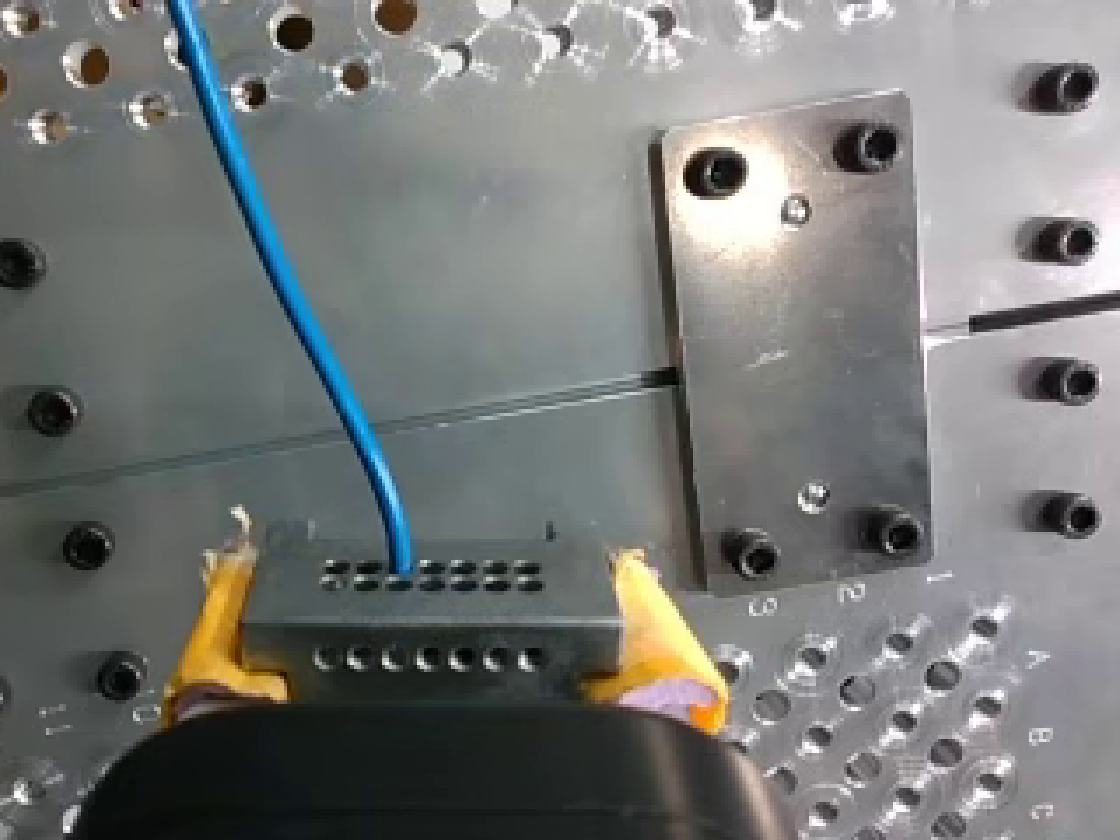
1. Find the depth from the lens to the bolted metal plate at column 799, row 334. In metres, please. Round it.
0.22
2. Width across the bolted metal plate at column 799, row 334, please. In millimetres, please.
51
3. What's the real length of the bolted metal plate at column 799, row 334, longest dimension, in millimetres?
98
